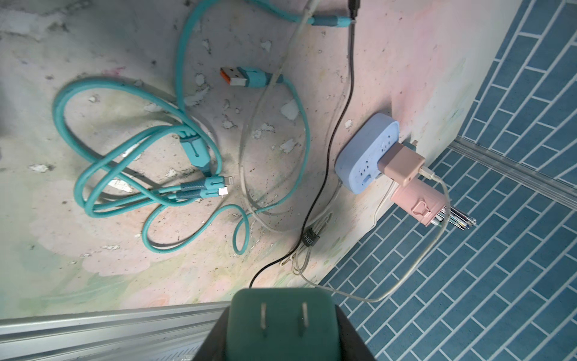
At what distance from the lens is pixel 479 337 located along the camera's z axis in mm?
545

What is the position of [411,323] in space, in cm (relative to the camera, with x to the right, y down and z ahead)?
(39.9, 37.2, 61.9)

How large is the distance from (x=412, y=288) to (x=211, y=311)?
62.9 cm

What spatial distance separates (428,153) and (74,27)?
2.353ft

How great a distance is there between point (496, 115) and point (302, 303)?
76.1 cm

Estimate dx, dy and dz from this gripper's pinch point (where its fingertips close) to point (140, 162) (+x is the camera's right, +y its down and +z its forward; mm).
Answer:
(-93, -70, 38)

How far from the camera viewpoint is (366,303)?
68.6 centimetres

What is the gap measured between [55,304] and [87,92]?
6.39 inches

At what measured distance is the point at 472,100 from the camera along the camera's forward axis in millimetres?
518

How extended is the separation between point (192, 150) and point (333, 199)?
0.26 m

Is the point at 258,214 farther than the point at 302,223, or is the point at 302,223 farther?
the point at 302,223

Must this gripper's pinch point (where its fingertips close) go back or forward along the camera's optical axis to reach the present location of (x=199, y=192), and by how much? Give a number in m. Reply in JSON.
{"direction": "forward", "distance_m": 0.064}

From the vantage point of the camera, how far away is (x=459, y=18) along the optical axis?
258 millimetres

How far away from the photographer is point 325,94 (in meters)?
0.20

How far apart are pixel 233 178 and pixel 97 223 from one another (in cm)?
10.2

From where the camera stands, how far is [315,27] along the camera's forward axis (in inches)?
5.92

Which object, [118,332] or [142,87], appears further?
[118,332]

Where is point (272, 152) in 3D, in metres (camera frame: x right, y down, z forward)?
(-0.009, -0.037, 0.201)

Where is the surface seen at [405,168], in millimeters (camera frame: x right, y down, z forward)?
(169, -31, 275)

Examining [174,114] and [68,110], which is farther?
[174,114]

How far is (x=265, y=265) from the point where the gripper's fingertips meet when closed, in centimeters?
26.4

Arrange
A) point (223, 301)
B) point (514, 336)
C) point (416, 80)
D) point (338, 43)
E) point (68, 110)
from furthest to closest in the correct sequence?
point (514, 336)
point (223, 301)
point (416, 80)
point (338, 43)
point (68, 110)

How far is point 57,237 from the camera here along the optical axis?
13.0cm

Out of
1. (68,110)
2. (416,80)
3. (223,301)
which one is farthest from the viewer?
(223,301)

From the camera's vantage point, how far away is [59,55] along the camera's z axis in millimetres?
88

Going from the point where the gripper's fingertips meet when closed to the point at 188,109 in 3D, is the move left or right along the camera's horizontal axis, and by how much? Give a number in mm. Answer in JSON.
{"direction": "left", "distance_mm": 61}

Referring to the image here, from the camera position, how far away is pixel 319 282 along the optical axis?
0.77m
